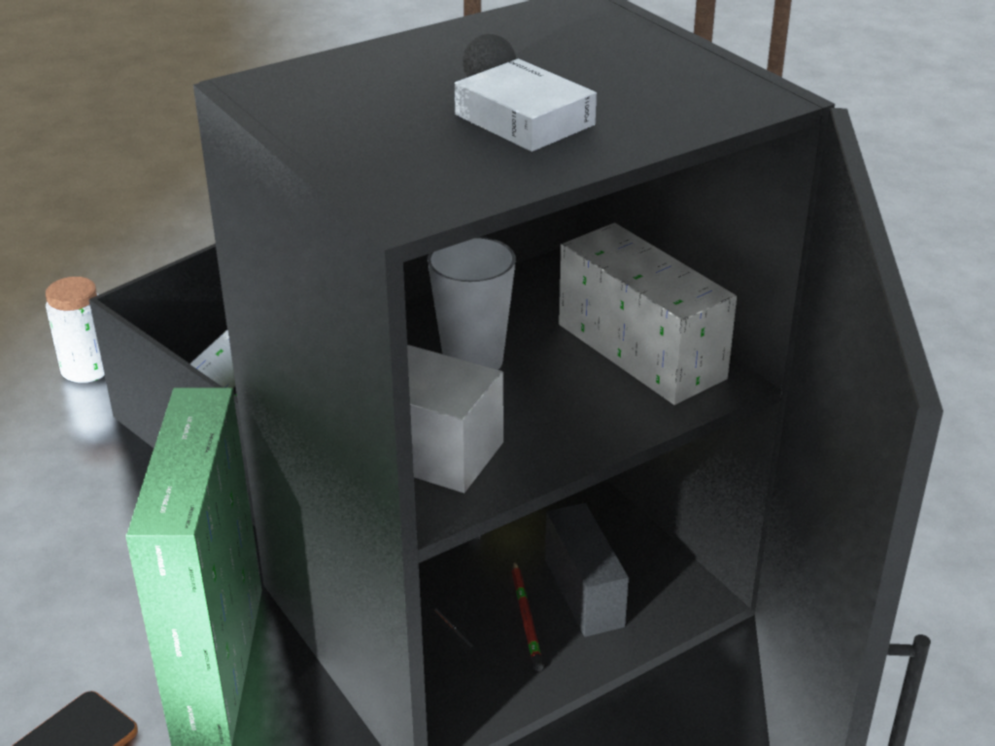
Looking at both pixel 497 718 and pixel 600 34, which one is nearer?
pixel 600 34

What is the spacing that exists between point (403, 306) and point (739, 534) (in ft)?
1.867

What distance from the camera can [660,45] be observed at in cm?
118.9

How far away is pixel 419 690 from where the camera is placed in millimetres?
1167

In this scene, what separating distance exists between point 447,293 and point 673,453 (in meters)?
0.354

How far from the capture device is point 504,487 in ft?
3.738

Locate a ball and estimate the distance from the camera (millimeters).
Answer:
[487, 53], 1087 millimeters

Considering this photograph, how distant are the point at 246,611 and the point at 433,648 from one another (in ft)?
0.614

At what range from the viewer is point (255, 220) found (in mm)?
1106

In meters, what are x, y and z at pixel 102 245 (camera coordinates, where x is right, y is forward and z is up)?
(-0.576, 2.024, 0.186)

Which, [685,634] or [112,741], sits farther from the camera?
[685,634]

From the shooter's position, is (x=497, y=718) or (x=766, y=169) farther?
(x=497, y=718)

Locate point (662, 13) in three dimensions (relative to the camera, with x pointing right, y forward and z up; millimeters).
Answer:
(326, 2750, 713)

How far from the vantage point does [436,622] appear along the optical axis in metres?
1.392

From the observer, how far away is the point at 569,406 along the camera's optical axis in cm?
122.8

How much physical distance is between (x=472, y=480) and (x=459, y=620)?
0.299 metres

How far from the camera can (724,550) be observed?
1.412 m

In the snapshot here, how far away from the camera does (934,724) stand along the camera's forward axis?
1.302 metres
